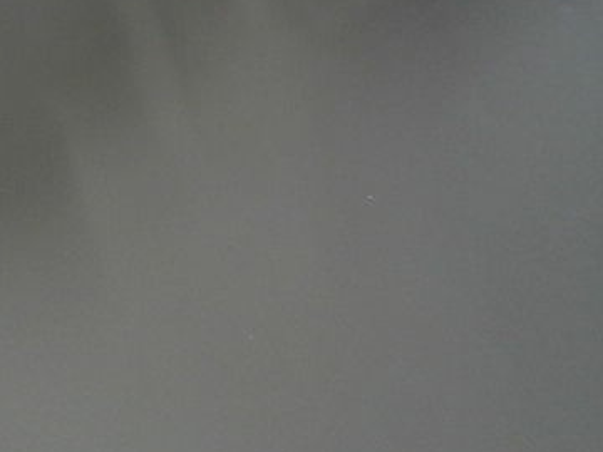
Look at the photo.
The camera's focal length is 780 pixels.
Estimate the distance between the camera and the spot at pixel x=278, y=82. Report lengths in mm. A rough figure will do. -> approx. 359 millimeters
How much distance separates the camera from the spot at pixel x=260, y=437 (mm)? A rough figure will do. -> approx. 360 millimeters
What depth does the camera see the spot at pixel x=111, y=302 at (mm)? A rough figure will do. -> approx. 358 millimeters
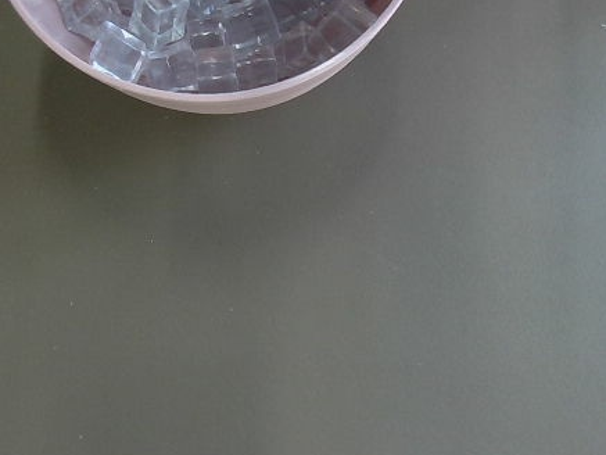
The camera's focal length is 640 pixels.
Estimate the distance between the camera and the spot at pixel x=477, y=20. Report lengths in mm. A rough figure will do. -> approx. 368 millimeters
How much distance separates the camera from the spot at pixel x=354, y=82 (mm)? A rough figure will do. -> approx. 361 millimeters
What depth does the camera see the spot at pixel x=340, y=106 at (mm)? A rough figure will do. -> approx. 359 millimeters
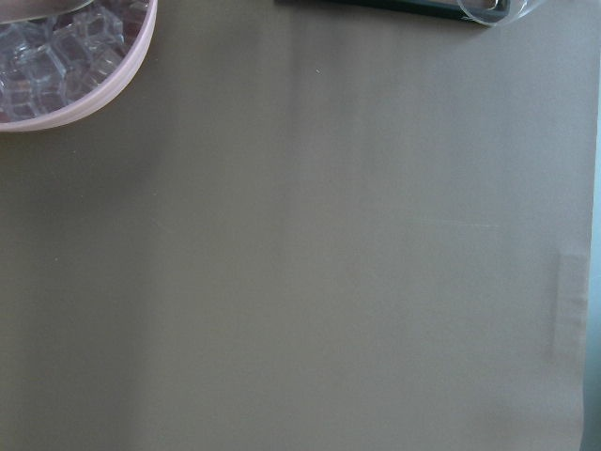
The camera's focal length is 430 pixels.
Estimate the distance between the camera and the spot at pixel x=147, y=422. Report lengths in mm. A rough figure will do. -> approx. 351 millimeters
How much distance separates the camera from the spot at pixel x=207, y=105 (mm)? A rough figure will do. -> approx. 363 millimeters
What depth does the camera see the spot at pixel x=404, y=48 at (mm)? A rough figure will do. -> approx. 388 millimeters
